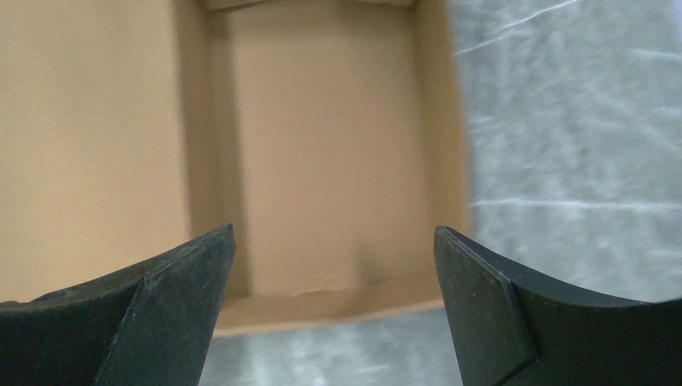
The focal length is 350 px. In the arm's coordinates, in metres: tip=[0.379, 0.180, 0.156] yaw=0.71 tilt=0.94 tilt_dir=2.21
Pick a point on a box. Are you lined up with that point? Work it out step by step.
Box: pixel (280, 104)
Spot straight below the gripper: (323, 224)
Offset right in the image ≈ -0.037 m
Offset up in the image ≈ 0.101 m
Image right, in the arm's axes = (cos(yaw), sin(yaw)) = (cos(0.71), sin(0.71)) = (0.758, 0.652)
Image up, in the arm's axes = (-sin(yaw), cos(yaw)) = (-0.652, 0.758)
Move = offset right × image right + offset up × image up = -0.037 × (0.758, 0.652) + 0.101 × (-0.652, 0.758) = (-0.094, 0.052) m
Goal = tip + move = (0.379, 0.180) + (-0.094, 0.052) = (0.285, 0.232) m
Distance to move = √((-0.094)² + 0.052²) = 0.107 m
Lined up (within 0.02 m)? 0.107 ≥ 0.02, so no
